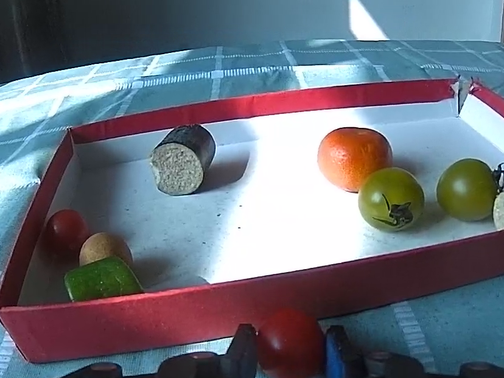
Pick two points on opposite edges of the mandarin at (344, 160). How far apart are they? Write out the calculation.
Actual span ≈ 4.2 cm
Edges: (324, 176), (380, 133)
Span in the image = √((380 - 324)² + (176 - 133)²) = 71 px
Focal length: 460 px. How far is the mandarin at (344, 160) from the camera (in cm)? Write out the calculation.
Distance from the camera = focal length · actual span / span in the image = 460 · 4.2 / 71 = 27.2 cm
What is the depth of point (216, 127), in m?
0.316
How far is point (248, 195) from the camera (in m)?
0.265
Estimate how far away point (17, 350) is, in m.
0.170
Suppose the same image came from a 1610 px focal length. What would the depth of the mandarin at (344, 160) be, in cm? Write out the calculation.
Distance from the camera = focal length · actual span / span in the image = 1610 · 4.2 / 71 = 95.2 cm
